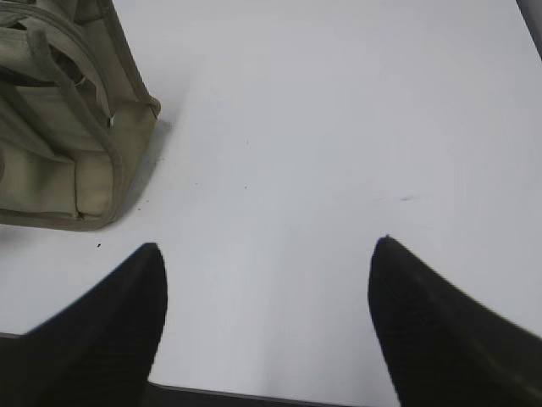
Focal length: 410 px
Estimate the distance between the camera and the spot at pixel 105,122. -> 34.2 cm
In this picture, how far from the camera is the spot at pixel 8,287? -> 34.4 cm
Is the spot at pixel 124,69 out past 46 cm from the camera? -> No
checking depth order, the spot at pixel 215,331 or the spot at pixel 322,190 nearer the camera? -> The spot at pixel 215,331
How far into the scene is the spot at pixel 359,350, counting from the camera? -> 31.5 cm
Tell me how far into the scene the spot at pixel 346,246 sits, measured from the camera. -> 36.3 cm
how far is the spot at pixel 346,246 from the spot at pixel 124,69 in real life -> 24.7 cm
